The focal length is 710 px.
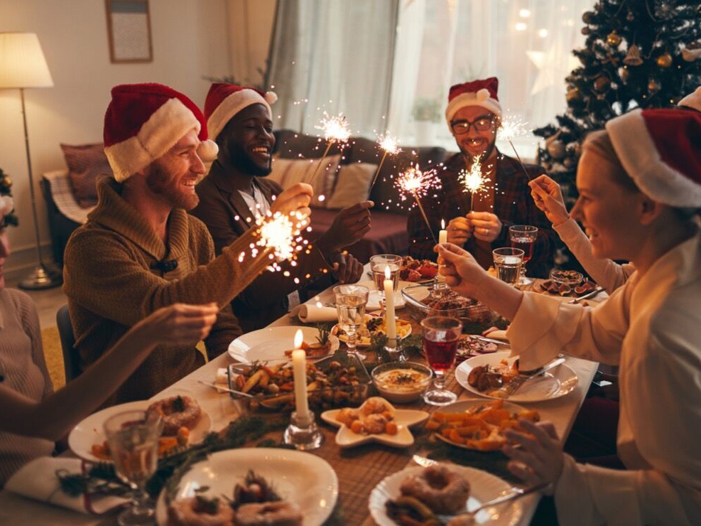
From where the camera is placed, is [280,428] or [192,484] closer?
[192,484]

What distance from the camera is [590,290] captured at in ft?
8.06

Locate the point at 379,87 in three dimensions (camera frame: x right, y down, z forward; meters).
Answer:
(0.26, -1.53, 6.21)

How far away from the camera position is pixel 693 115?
141 centimetres

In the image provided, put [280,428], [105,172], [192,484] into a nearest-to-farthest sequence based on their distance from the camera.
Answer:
[192,484], [280,428], [105,172]

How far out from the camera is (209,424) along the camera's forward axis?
1.57 metres

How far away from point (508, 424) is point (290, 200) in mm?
948

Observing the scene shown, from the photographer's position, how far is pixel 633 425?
54.7 inches

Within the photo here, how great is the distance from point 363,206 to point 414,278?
410 mm

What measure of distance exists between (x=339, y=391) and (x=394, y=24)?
4.97 m

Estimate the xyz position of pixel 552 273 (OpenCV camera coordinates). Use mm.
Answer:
(738, 38, 2574)

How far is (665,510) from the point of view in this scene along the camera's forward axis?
1341 millimetres

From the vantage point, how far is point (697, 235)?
147 cm

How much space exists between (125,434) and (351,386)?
1.94 feet

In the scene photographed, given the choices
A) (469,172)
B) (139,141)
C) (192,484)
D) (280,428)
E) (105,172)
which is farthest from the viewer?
(105,172)

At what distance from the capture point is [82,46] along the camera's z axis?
19.9ft

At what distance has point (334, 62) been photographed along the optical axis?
255 inches

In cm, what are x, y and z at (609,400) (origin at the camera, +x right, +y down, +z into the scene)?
(84, 45, 228)

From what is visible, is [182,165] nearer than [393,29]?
Yes

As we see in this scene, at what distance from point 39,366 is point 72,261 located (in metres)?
0.38

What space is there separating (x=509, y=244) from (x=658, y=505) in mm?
1840

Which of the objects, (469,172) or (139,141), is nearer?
(139,141)

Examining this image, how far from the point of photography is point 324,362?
1.91 meters
